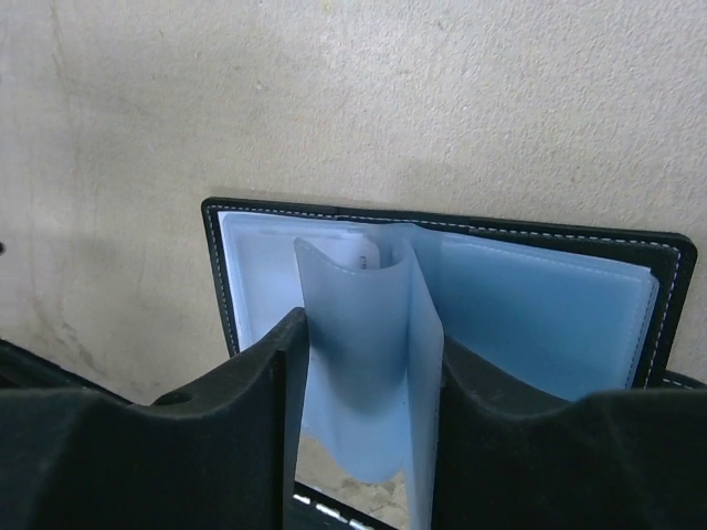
depth check: the pale card at (337, 247) vs pixel (136, 373), which is farther
Return JSON. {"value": "pixel (136, 373)"}
depth check: pixel (80, 294) vs pixel (590, 373), which is farther
Return JSON. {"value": "pixel (80, 294)"}
depth check: pixel (117, 232) vs pixel (538, 162), which is farther
Return JSON. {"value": "pixel (117, 232)"}
depth check: pixel (360, 180) vs pixel (333, 511), which is farther
Return JSON. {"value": "pixel (333, 511)"}
